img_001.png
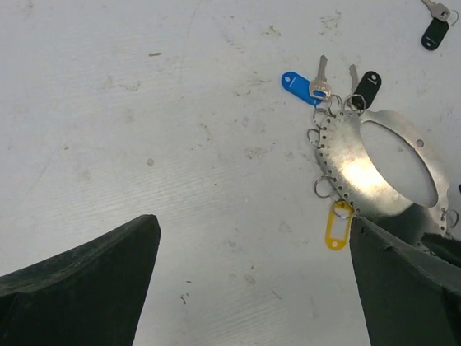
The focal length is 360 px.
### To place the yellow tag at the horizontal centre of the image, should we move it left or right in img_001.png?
left

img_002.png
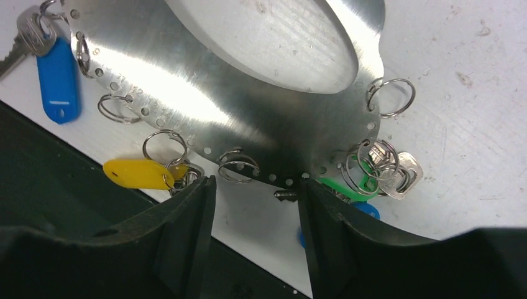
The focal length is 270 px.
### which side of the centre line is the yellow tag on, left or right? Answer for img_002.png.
left

